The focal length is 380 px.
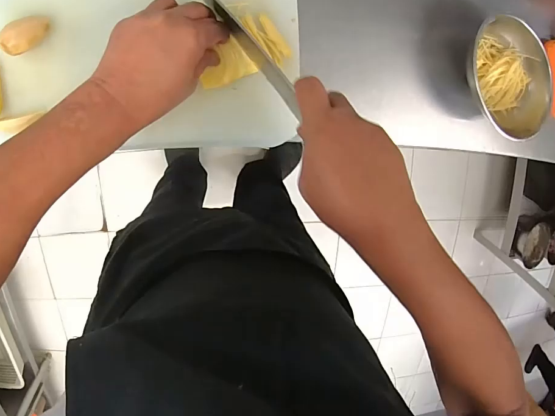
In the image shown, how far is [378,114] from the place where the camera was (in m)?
0.459

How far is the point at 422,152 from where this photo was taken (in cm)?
140.3

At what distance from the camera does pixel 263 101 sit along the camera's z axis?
1.353 feet

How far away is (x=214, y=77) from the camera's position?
1.245ft

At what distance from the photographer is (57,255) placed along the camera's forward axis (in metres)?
1.282

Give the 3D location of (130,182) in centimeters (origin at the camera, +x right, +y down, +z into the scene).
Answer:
(-50.3, -9.6, 122.5)

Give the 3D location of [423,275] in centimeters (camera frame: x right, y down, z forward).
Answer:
(11.3, 4.7, 26.7)

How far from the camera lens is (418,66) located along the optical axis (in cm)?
47.6

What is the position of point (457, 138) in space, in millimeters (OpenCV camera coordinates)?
(269, -105, 498)

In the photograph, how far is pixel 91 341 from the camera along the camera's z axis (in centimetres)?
20.7

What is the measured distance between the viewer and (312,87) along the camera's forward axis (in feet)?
0.986

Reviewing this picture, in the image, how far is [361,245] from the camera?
27.4 centimetres
